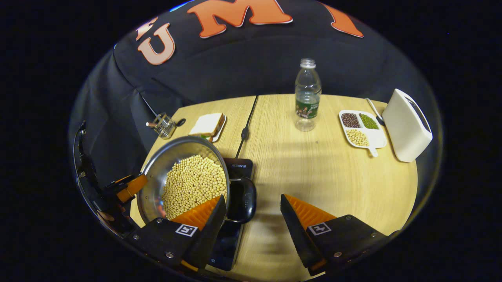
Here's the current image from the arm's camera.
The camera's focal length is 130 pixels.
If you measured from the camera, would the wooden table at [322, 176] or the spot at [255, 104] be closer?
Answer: the wooden table at [322, 176]
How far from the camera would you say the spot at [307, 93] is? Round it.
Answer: about 24 cm
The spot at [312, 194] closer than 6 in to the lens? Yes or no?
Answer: no
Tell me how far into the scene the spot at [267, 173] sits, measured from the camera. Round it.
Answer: about 30 cm
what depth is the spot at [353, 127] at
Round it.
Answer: about 28 cm
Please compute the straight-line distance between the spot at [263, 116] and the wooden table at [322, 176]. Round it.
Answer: about 30 cm
